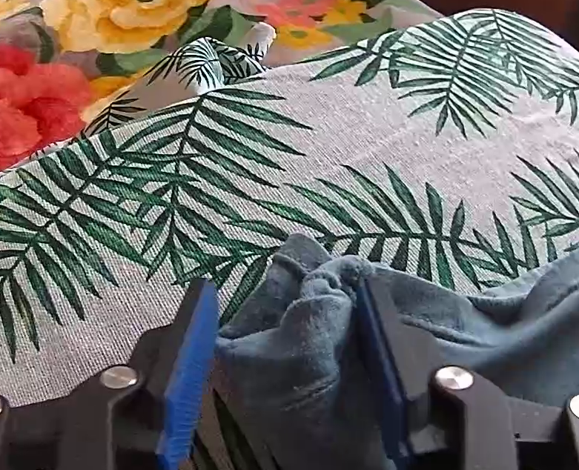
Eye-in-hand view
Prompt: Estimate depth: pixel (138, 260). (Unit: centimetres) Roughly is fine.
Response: Estimated at 14 cm.

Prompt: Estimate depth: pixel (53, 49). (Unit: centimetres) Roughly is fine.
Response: Estimated at 60 cm.

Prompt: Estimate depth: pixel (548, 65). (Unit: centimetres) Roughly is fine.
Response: Estimated at 23 cm.

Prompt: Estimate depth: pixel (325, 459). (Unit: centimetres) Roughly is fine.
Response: Estimated at 10 cm.

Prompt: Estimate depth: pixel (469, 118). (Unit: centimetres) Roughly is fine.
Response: Estimated at 19 cm.

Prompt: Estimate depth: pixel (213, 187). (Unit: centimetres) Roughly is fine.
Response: Estimated at 16 cm.

